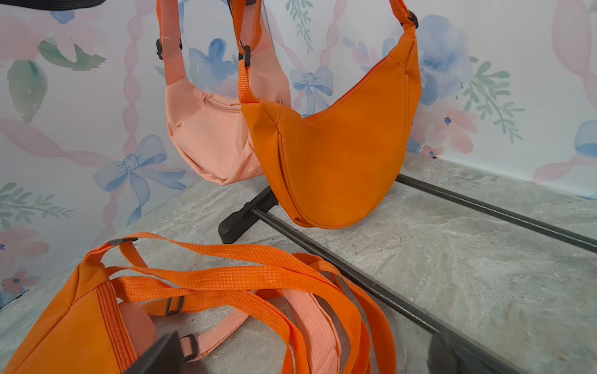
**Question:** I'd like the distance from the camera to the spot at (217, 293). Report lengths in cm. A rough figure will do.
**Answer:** It's 35 centimetres away.

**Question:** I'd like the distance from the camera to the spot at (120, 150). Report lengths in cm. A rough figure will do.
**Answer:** It's 59 centimetres away.

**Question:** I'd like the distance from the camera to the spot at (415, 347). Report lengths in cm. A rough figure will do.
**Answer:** It's 29 centimetres away.

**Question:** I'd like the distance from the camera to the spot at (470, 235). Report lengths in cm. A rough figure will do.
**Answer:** It's 38 centimetres away.

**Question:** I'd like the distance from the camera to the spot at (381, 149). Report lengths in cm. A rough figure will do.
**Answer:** It's 40 centimetres away.

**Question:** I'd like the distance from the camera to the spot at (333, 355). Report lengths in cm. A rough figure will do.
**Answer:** It's 28 centimetres away.

